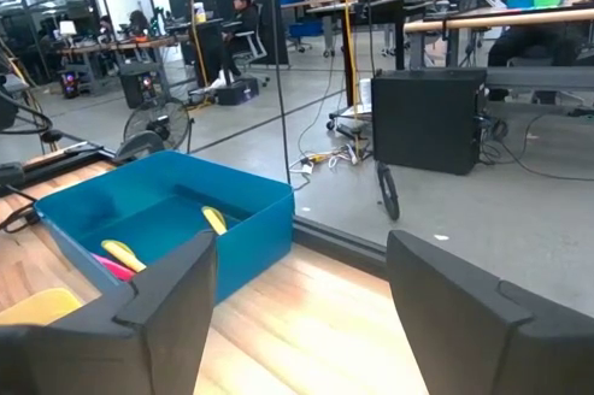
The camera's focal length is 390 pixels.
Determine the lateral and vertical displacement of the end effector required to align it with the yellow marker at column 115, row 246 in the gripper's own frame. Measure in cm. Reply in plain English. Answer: The in-plane displacement from the gripper axis to the yellow marker at column 115, row 246 amounts to 17.9 centimetres to the left and 16.2 centimetres down.
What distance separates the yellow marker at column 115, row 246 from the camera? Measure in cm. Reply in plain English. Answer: Seen from the camera, the yellow marker at column 115, row 246 lies at a depth of 43.0 centimetres.
